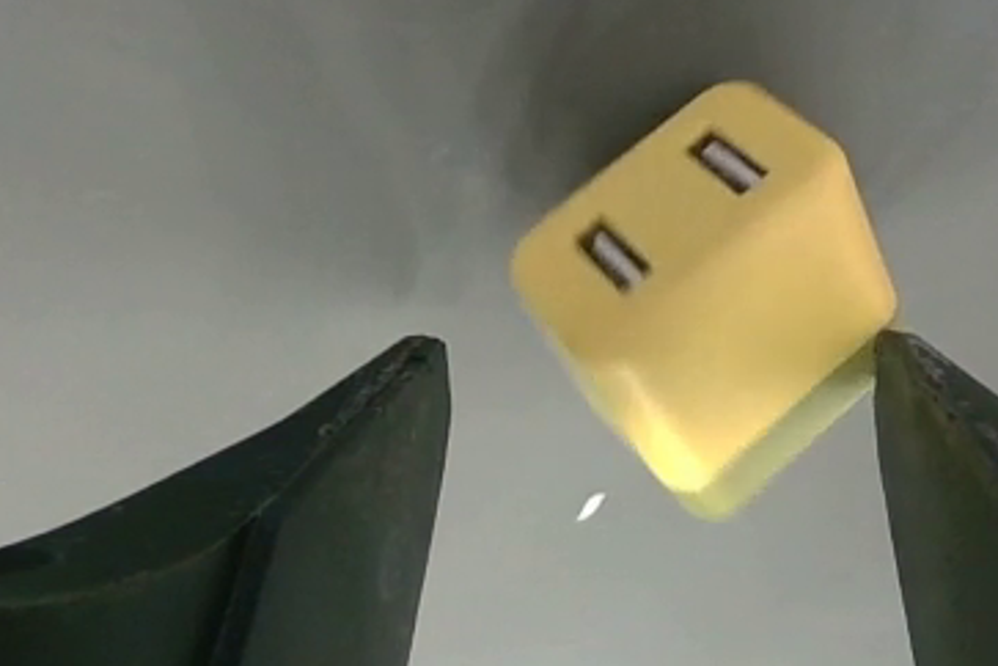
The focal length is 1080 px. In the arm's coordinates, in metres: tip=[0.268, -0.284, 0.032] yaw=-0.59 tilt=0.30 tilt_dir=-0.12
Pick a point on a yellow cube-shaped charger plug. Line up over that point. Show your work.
Yellow cube-shaped charger plug: pixel (705, 284)
Where the gripper would land: (656, 354)
Error right in the picture ≈ 0.004 m
Error up in the picture ≈ 0.025 m
Picture right, in the arm's axes = (cos(yaw), sin(yaw)) = (cos(-0.59), sin(-0.59)) = (0.831, -0.556)
Picture up, in the arm's axes = (-sin(yaw), cos(yaw)) = (0.556, 0.831)
Move = error right × picture right + error up × picture up = 0.004 × (0.831, -0.556) + 0.025 × (0.556, 0.831) = (0.017, 0.019) m
Goal = tip + move = (0.268, -0.284) + (0.017, 0.019) = (0.285, -0.265) m
Distance to move = √(0.017² + 0.019²) = 0.025 m
Lined up to begin with (within 0.02 m)? 0.025 ≥ 0.02, so no
